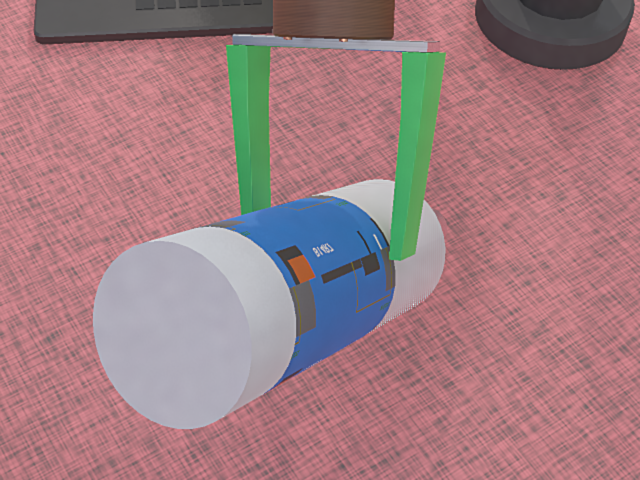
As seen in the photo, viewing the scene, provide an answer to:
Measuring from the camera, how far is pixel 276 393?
708 millimetres

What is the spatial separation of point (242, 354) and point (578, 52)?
548mm

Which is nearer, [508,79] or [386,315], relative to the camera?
[386,315]

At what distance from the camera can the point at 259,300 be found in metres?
0.47

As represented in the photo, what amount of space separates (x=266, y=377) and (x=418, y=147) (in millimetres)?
159

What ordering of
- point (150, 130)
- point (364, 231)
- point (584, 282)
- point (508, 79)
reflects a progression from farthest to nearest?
point (508, 79)
point (150, 130)
point (584, 282)
point (364, 231)

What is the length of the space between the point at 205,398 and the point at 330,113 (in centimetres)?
44.0

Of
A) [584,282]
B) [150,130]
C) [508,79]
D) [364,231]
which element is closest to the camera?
[364,231]

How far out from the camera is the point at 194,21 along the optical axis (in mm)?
919

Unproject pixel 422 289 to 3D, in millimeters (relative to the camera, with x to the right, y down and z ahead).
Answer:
(62, 30, 641)

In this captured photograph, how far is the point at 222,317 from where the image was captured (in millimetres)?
463

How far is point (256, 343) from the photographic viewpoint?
1.514 ft

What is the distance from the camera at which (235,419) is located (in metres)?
0.69

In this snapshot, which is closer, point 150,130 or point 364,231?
point 364,231

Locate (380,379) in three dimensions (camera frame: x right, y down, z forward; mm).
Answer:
(41, 95, 718)

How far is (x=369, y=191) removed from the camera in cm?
63.0

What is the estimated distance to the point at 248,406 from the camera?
0.70 meters

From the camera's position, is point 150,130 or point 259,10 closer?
point 150,130

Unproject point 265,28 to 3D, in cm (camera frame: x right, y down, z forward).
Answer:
(-4.8, -18.6, 92.3)

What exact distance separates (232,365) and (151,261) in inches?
2.37

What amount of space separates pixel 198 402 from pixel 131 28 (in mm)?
515

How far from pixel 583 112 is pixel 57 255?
1.463 ft

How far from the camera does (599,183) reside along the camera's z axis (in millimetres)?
837
